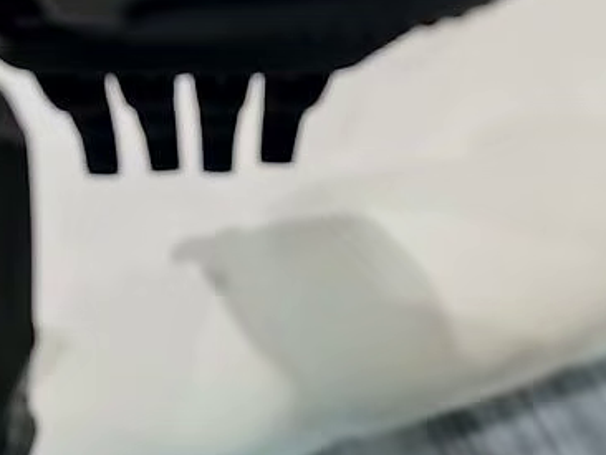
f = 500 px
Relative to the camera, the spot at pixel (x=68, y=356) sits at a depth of 270 millimeters.
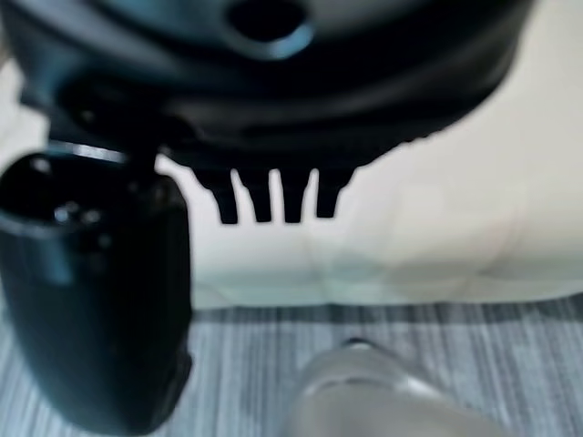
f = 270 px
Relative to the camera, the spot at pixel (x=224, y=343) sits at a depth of 664 millimeters.
